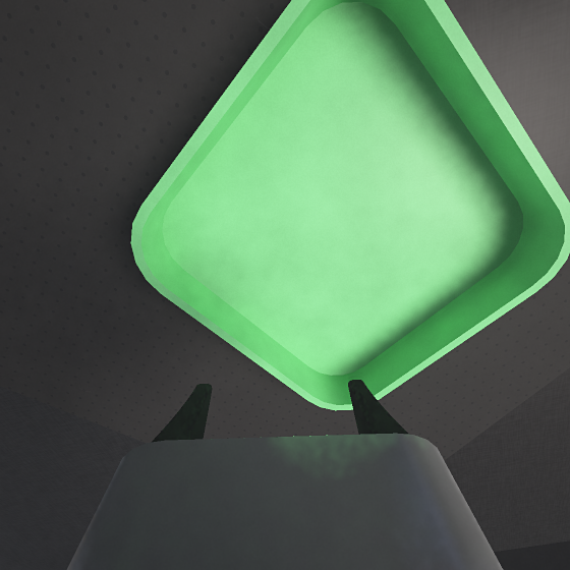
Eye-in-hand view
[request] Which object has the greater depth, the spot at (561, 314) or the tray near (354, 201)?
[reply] the spot at (561, 314)
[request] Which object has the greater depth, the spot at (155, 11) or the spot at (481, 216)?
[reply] the spot at (481, 216)
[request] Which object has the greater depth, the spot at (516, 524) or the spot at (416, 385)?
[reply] the spot at (516, 524)
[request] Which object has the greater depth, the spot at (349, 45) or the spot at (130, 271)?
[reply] the spot at (130, 271)
